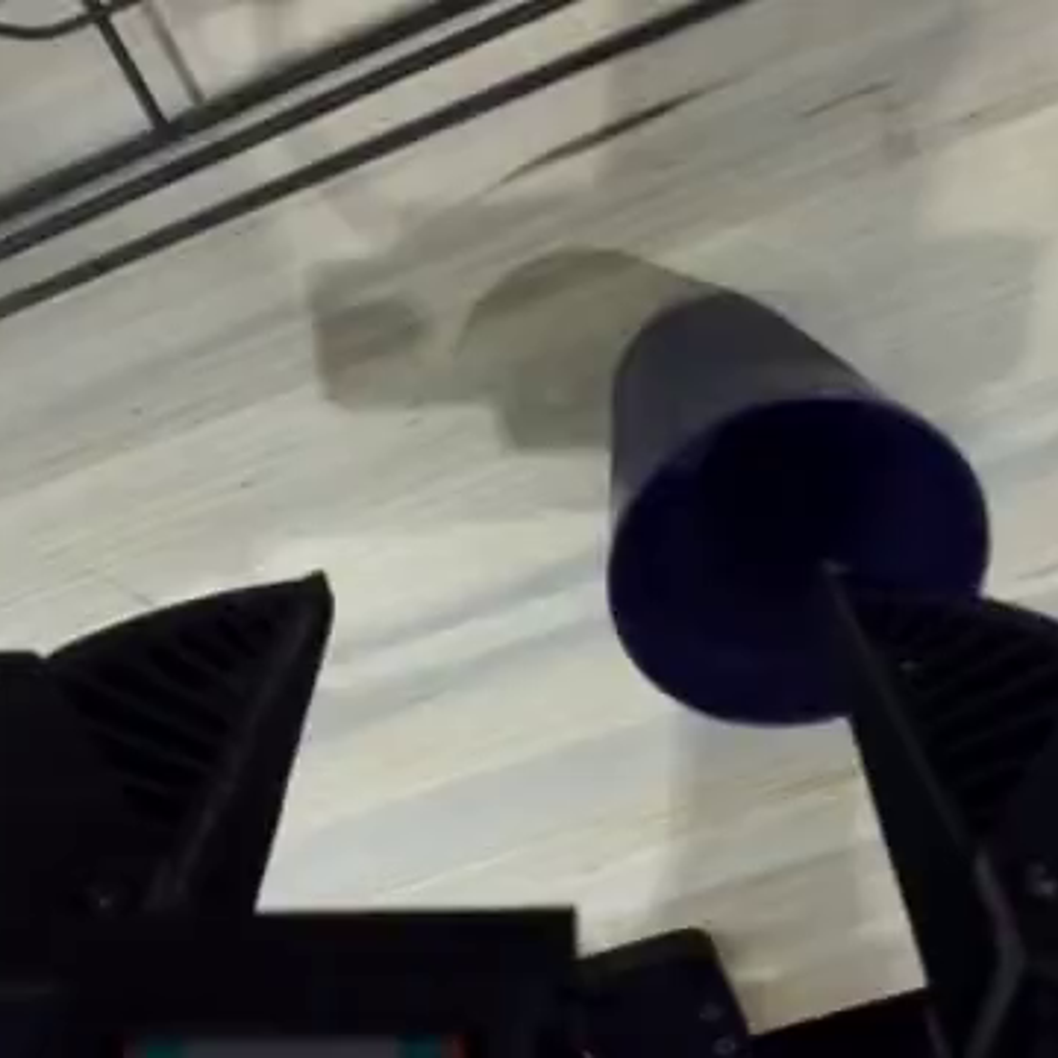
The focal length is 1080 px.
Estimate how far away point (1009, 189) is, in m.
0.283
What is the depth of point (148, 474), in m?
0.308
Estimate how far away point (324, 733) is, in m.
0.352
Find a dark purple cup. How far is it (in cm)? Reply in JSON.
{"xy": [786, 480], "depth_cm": 29.3}
